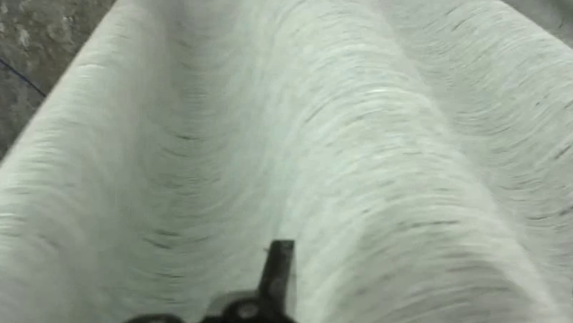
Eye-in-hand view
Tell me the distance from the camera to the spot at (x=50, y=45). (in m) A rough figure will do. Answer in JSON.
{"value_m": 1.4}
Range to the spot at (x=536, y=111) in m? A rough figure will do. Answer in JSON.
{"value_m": 0.4}
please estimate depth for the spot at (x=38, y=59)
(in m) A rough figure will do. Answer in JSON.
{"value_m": 1.5}
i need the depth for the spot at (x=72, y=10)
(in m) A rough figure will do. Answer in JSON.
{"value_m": 1.4}
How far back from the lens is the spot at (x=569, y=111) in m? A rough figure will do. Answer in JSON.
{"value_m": 0.4}
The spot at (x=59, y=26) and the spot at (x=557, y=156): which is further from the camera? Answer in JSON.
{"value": "spot at (x=59, y=26)"}
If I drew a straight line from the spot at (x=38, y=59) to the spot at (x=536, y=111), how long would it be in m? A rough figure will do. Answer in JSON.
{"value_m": 1.4}
